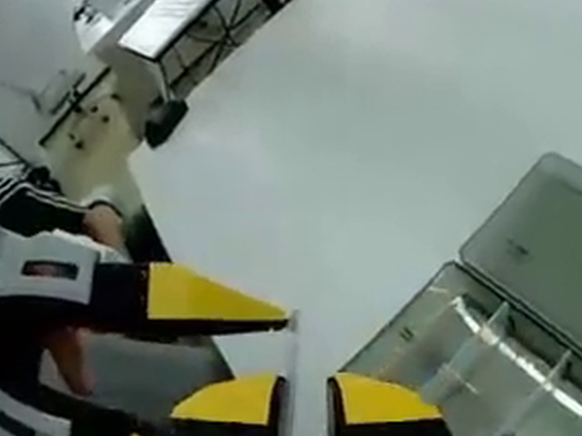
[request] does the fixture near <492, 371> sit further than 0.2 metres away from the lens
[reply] Yes.
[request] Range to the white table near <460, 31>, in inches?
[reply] Approximately 18 inches.
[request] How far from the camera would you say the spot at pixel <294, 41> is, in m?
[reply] Roughly 0.68 metres.
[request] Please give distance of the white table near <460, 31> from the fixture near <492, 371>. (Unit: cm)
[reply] It's about 40 centimetres.
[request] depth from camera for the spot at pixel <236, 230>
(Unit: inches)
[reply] I'd say 19 inches.
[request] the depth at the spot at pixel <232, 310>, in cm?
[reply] Roughly 14 centimetres from the viewpoint.
